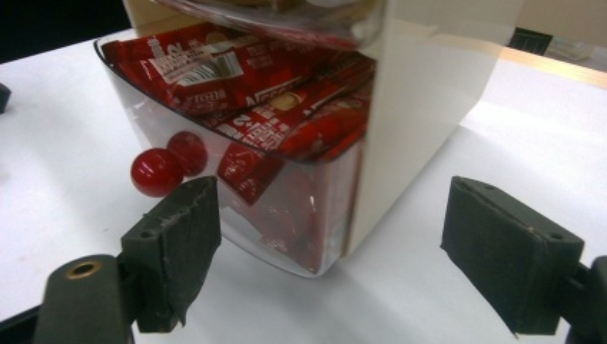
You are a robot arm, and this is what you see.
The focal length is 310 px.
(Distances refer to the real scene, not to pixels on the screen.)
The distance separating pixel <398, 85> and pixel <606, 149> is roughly 210 mm.
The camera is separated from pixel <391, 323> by 126 mm.
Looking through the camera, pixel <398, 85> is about 81 mm away.
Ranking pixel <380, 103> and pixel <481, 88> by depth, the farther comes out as pixel <481, 88>.
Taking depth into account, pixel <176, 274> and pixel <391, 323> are 94 mm apart.
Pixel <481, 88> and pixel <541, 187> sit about 67 mm from each other.
